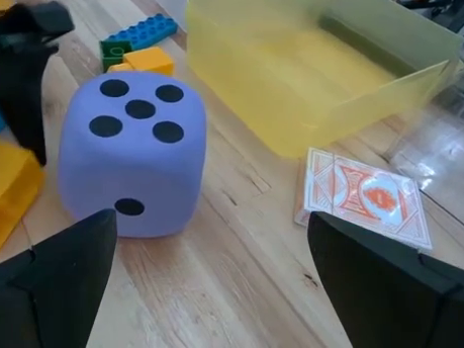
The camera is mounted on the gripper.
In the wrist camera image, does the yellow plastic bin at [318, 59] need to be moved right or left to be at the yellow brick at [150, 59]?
Left

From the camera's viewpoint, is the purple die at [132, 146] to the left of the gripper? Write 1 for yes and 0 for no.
1

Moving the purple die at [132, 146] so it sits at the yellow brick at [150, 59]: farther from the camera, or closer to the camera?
Farther

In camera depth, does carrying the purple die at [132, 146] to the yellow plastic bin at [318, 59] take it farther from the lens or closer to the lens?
Farther

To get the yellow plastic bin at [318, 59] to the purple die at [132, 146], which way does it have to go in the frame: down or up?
Down

